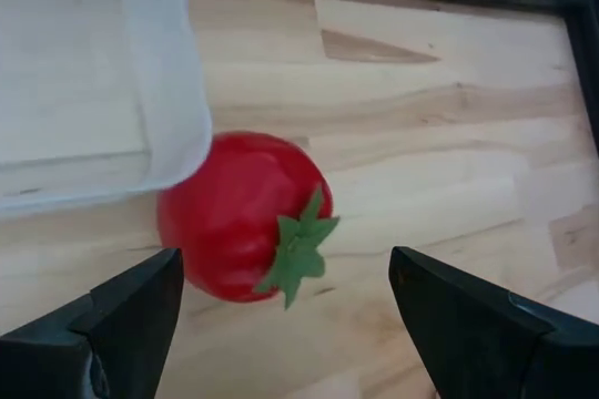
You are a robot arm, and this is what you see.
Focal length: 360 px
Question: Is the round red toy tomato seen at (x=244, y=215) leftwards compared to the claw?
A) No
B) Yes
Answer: B

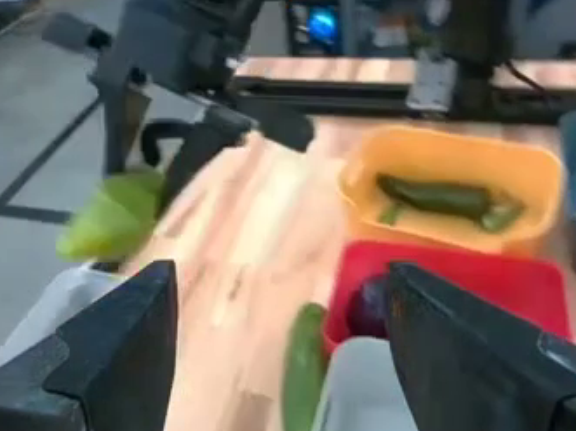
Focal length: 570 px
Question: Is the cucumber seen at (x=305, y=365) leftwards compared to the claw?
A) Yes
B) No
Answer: B

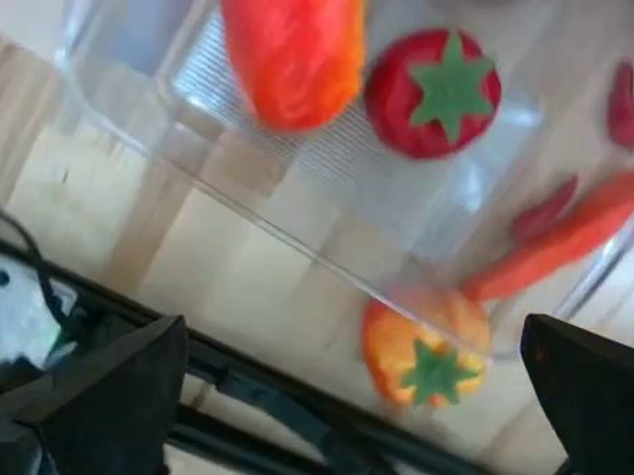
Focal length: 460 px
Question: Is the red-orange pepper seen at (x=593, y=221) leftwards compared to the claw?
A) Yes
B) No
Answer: B

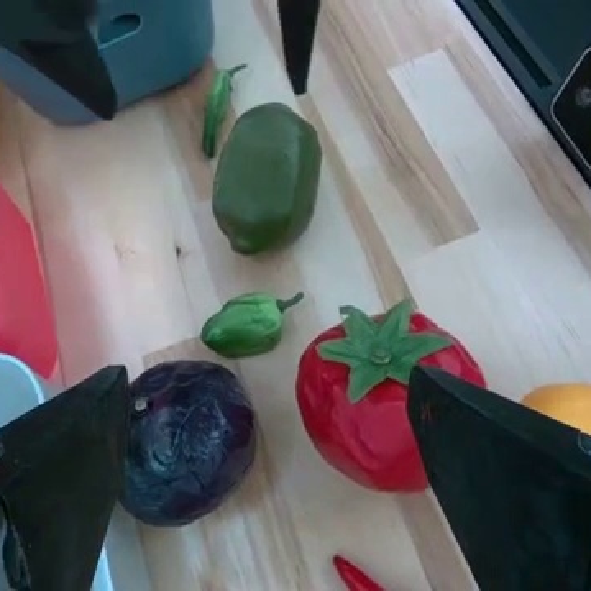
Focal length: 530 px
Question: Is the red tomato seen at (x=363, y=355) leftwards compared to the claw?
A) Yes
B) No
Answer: B

